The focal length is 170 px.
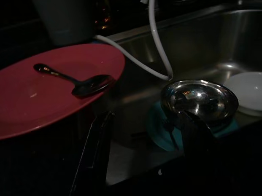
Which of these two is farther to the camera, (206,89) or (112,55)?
(206,89)

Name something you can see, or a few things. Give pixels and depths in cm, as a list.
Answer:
- teal plate (160,132): 38.9 cm

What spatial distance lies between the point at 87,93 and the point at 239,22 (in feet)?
1.669

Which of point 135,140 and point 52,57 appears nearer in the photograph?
point 52,57

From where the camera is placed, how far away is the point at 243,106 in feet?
1.309

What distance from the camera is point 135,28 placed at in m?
0.441

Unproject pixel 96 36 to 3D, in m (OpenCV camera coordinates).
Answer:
(-0.082, -0.146, 0.404)

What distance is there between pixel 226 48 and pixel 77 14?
0.430 meters

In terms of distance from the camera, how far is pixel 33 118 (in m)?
0.185

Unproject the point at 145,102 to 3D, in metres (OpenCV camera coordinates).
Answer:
(0.038, 0.012, 0.479)

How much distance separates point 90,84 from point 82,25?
0.802 feet

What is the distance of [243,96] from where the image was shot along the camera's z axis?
428 mm

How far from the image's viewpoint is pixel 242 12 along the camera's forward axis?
1.518 ft

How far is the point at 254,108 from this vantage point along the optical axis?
1.290 ft

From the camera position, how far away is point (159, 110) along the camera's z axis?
1.446 ft

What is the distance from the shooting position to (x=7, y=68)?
0.268 metres

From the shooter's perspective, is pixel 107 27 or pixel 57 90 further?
pixel 107 27

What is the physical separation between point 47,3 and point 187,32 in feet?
1.127
